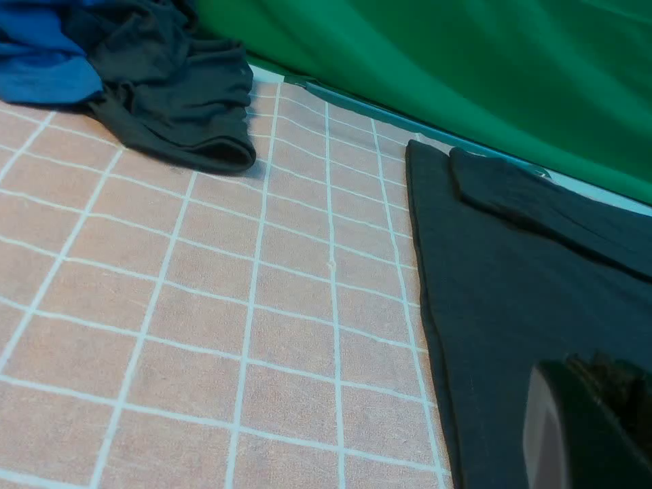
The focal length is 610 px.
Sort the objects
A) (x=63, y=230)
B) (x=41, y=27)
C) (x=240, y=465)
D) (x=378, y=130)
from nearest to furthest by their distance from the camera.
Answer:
(x=240, y=465) < (x=63, y=230) < (x=41, y=27) < (x=378, y=130)

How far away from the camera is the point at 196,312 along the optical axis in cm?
30.8

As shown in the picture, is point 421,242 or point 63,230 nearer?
point 63,230

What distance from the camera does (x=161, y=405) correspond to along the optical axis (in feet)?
0.85

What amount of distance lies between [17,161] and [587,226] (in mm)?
474

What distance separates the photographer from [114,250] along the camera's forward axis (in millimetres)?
321

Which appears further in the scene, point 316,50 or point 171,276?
point 316,50

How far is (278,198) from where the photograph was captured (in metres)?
0.42

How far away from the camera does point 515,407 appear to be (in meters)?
0.33

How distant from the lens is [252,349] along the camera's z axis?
0.30 metres

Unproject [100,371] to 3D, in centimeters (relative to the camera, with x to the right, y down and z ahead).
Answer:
(-9.4, 5.3, 26.0)

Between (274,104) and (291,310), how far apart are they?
26.3cm

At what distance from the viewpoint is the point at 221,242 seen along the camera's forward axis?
1.176 ft

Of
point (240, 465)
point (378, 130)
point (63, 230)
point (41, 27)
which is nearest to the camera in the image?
point (240, 465)

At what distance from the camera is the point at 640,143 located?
0.67 m

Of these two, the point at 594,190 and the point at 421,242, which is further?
the point at 594,190

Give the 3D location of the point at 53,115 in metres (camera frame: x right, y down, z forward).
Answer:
(-0.174, -0.083, 0.403)

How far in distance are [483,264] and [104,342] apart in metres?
0.27

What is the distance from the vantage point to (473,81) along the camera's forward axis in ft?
2.07

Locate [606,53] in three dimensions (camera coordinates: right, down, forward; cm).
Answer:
(28.4, -19.4, 61.8)

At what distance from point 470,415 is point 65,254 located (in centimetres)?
22.0

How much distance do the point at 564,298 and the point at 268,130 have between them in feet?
0.86

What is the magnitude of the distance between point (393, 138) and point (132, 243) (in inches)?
12.53
